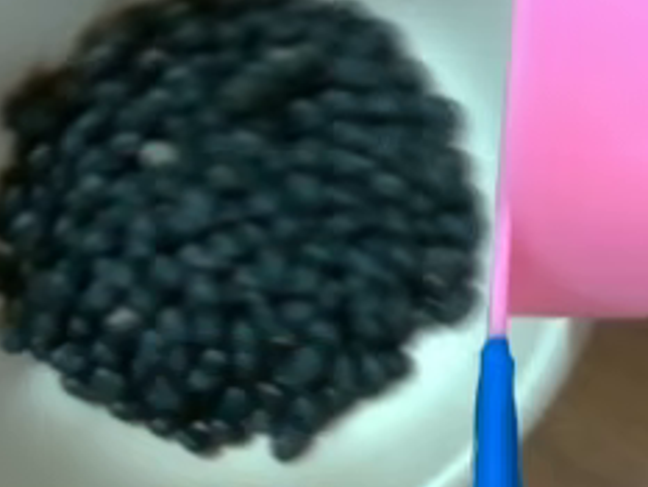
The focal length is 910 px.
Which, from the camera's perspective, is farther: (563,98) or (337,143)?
(337,143)

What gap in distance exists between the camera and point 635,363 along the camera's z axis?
0.277 metres

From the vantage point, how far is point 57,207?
9.60 inches

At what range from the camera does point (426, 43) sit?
0.795 feet

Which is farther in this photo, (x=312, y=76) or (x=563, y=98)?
(x=312, y=76)

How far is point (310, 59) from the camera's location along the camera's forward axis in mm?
240

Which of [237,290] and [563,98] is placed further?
[237,290]

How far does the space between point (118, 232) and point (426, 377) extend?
85mm

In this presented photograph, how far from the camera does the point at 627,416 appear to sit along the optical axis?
0.901 ft

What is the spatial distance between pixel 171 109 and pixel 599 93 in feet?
0.512

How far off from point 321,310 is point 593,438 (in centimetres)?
10.4

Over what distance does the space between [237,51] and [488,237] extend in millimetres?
81

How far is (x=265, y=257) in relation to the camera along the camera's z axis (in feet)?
0.762

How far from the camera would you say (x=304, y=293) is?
23.4 cm

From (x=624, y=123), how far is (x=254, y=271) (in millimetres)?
142

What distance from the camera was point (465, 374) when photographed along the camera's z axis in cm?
22.4

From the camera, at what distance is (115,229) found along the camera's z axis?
238mm

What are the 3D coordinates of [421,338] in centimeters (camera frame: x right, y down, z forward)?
(2.7, 2.5, 24.1)

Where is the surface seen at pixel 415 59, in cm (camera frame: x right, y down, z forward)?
(2.5, -4.9, 24.5)

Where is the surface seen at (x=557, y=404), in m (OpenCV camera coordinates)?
(0.074, 0.051, 0.277)
